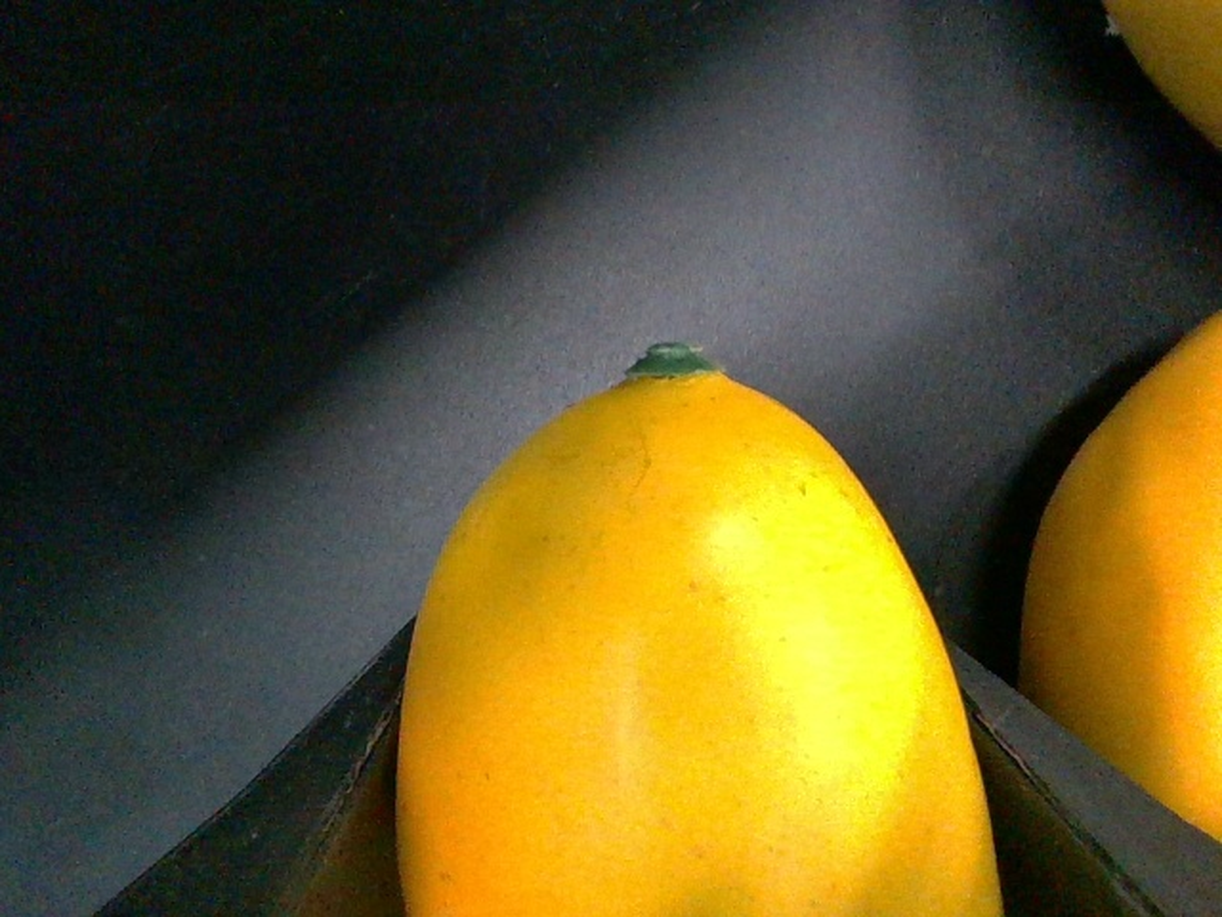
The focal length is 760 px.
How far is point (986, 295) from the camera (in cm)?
12.4
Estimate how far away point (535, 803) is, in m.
0.06
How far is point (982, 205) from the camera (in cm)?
12.5
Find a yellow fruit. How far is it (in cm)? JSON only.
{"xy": [688, 612], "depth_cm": 6.4}
